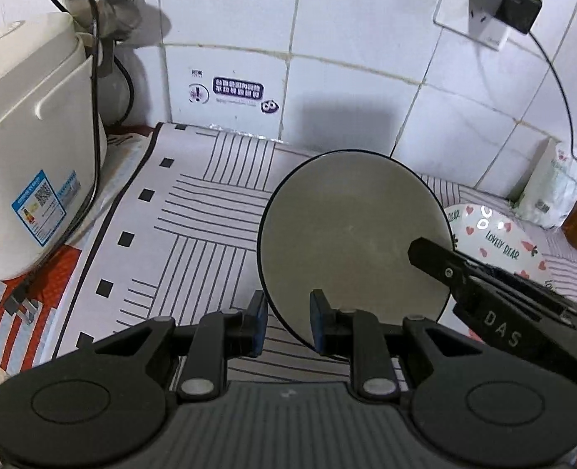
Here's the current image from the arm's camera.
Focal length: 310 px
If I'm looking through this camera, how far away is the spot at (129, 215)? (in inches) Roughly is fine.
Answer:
It's 12 in away.
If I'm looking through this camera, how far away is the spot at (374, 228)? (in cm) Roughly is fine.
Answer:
The spot at (374, 228) sits about 18 cm away.
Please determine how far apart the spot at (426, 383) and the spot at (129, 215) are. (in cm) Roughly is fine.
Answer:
About 31 cm.
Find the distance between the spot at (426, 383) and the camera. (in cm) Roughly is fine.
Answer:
Its depth is about 6 cm.
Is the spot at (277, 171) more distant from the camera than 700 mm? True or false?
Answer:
false
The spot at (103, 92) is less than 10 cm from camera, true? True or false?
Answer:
false
